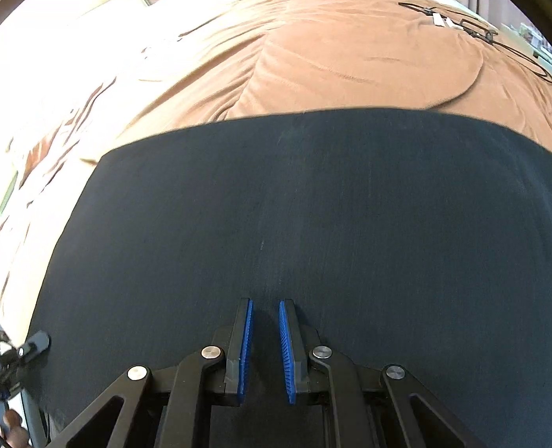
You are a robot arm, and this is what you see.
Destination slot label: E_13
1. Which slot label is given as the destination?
E_13
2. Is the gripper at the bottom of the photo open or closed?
The gripper is slightly open, with a gap between its two fingers.
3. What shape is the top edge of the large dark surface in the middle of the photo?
Gently curved
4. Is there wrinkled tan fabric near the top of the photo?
Yes, wrinkled tan fabric is visible near the top.
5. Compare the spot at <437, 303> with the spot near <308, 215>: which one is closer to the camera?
The spot at <437, 303>, it seems.
